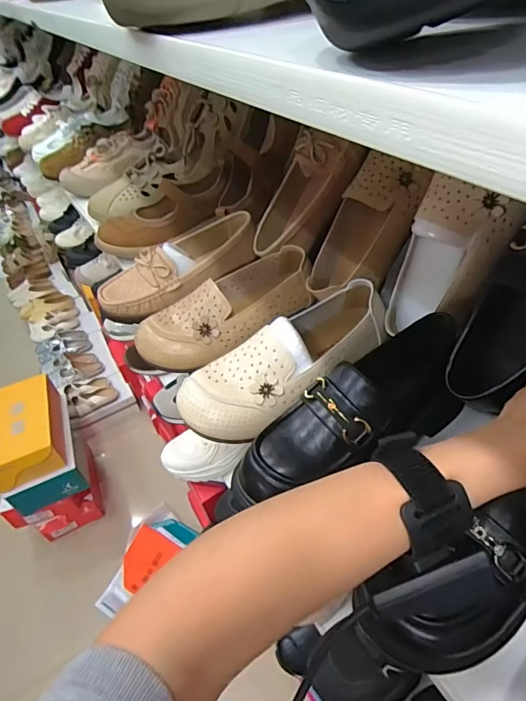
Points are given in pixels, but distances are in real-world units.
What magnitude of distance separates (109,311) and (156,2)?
398 millimetres

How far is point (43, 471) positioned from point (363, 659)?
3.388 feet

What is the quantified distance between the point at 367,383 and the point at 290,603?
19.9 centimetres

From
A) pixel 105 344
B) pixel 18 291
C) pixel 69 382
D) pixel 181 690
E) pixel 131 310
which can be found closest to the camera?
pixel 181 690

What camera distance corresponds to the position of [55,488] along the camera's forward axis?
4.265 feet

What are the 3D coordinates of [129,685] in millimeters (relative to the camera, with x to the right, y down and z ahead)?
(-54, 134, 182)

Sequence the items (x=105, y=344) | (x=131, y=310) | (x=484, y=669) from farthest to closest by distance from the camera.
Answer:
(x=105, y=344), (x=131, y=310), (x=484, y=669)

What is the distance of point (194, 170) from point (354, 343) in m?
0.47

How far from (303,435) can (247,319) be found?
0.561ft

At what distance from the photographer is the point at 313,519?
0.713 feet

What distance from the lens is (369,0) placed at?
114 mm

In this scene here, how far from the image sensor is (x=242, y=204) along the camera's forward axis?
0.65 metres

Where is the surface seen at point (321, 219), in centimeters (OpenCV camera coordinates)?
(7.3, -16.6, 54.9)

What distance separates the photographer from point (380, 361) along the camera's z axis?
39.9 centimetres

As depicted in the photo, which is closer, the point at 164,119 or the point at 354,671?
the point at 354,671

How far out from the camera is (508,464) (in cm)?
22.8

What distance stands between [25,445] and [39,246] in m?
1.54

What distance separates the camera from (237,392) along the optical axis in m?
0.42

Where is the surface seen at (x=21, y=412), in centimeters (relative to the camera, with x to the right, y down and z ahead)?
(-70.2, 17.8, 128.8)

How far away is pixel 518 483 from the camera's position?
0.23 m

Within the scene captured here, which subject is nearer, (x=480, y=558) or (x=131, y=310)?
(x=480, y=558)

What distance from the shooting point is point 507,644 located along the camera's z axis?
0.995 ft

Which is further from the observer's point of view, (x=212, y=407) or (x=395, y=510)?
(x=212, y=407)
